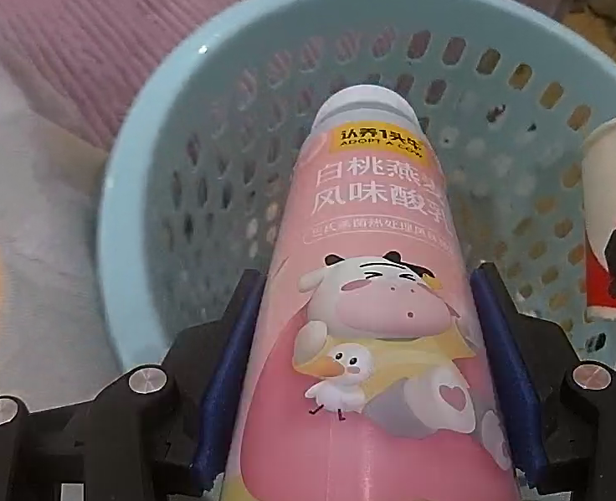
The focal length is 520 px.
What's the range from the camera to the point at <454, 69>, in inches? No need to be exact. It's 10 in away.
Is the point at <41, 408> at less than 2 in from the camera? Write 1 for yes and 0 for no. 0
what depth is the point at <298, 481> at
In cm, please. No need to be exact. 7 cm.
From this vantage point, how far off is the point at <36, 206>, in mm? It's about 135 mm away.
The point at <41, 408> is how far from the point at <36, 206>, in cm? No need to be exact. They're about 6 cm apart.
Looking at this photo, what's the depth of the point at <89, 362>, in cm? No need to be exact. Looks like 12 cm.
